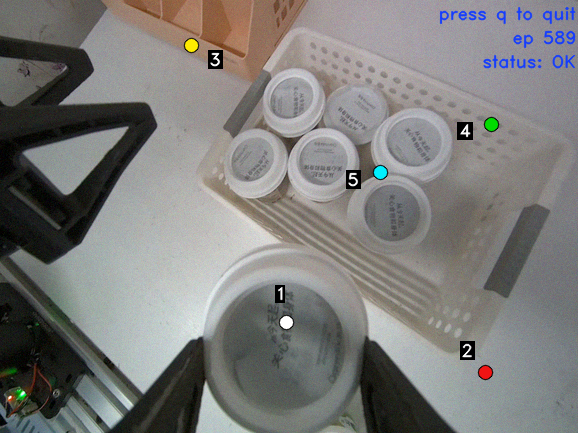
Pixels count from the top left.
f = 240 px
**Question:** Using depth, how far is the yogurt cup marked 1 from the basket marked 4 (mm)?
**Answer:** About 276 mm, straight-line.

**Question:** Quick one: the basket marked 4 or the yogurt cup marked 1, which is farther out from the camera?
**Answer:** It's the basket.

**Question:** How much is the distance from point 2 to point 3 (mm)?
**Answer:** ~543 mm

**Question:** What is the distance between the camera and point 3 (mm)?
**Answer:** About 366 mm.

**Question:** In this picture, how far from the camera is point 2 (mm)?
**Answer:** About 265 mm from the camera.

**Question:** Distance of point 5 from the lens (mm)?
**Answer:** It's roughly 261 mm from the lens.

